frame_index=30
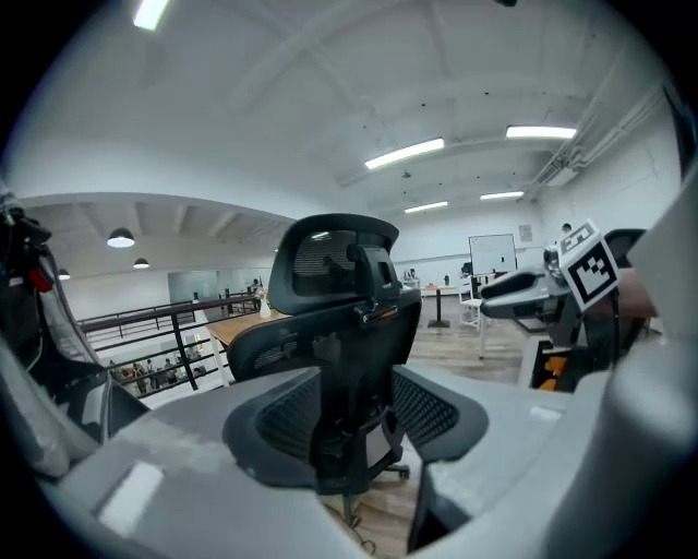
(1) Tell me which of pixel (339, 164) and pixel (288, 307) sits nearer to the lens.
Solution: pixel (288, 307)
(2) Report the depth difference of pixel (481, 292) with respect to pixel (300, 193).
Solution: -2.31 m
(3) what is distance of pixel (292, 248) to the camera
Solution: 0.29 m
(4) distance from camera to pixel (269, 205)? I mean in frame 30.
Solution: 2.07 m
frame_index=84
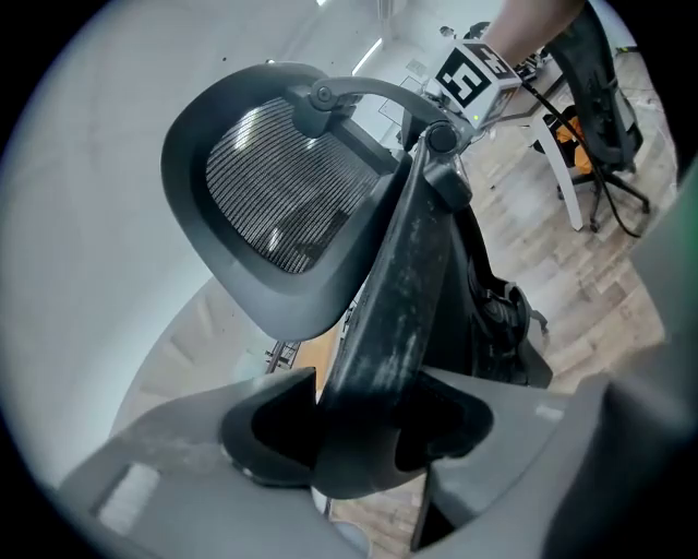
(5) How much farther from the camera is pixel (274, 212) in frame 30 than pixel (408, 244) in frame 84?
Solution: 2.04 m
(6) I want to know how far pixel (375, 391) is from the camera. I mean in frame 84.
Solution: 0.08 m
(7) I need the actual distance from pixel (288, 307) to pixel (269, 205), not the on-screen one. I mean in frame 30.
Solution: 2.36 m
